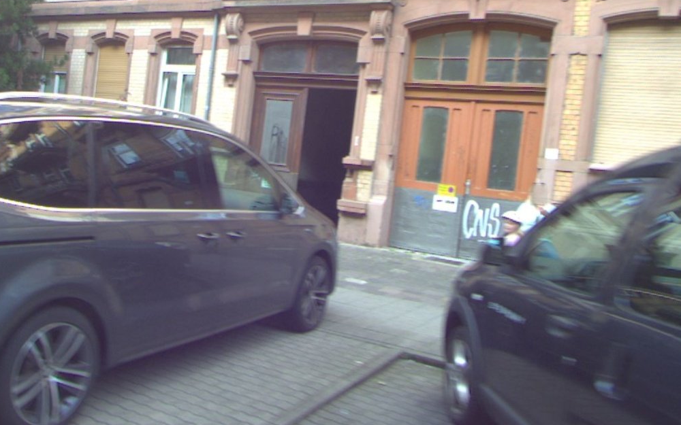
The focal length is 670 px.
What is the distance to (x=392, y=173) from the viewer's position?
12.0 metres

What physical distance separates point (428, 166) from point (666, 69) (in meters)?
3.80

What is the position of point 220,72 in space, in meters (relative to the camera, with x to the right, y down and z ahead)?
(-2.43, -2.73, 13.35)

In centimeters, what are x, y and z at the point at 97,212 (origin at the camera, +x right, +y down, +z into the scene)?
(-130, 0, 346)

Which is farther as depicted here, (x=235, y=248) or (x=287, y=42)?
(x=287, y=42)

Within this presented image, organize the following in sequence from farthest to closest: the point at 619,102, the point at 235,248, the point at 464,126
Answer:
the point at 464,126 → the point at 619,102 → the point at 235,248

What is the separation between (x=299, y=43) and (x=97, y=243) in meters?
10.1

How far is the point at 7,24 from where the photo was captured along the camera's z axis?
13337 mm

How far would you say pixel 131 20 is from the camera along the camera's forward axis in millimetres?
14529

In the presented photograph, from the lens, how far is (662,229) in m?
2.60

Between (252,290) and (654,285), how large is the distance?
8.98 feet

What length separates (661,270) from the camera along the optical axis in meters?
2.76

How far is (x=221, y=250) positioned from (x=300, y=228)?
3.64 ft

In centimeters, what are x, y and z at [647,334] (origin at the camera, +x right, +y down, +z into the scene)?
(104, 40, 247)

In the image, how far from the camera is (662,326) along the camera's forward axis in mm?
2372

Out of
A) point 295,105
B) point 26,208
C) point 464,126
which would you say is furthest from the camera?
point 295,105

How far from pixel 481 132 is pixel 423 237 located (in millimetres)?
1999

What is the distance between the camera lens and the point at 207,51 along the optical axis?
13663 millimetres

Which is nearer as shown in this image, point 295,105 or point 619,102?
point 619,102

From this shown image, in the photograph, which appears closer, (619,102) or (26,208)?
(26,208)

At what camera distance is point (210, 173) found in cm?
442

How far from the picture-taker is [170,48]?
46.9ft

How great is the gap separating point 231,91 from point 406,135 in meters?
3.65
